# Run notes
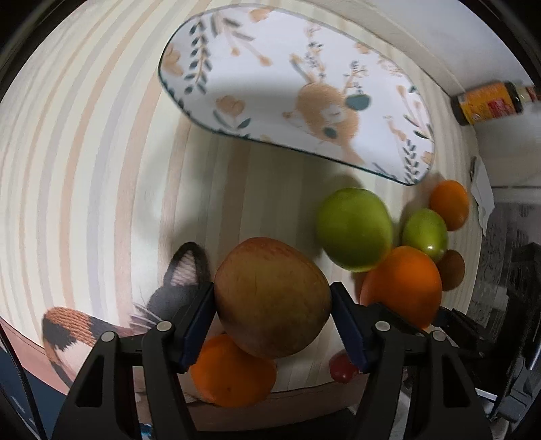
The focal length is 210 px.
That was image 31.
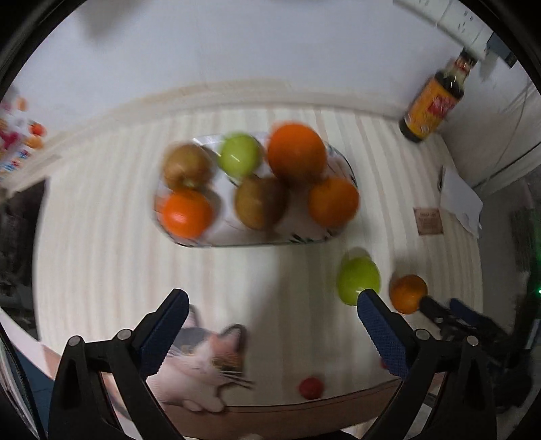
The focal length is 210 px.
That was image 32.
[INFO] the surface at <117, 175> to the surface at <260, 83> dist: 0.289 m
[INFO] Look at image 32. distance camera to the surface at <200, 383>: 0.209 m
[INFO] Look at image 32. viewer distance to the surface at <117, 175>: 0.275 m
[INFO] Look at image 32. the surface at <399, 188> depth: 0.298 m
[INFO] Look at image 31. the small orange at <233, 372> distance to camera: 0.108 m
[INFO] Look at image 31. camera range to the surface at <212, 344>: 0.120 m
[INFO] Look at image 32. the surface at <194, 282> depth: 0.244 m
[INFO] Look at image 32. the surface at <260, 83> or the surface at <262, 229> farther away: the surface at <260, 83>
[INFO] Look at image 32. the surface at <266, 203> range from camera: 0.209 m
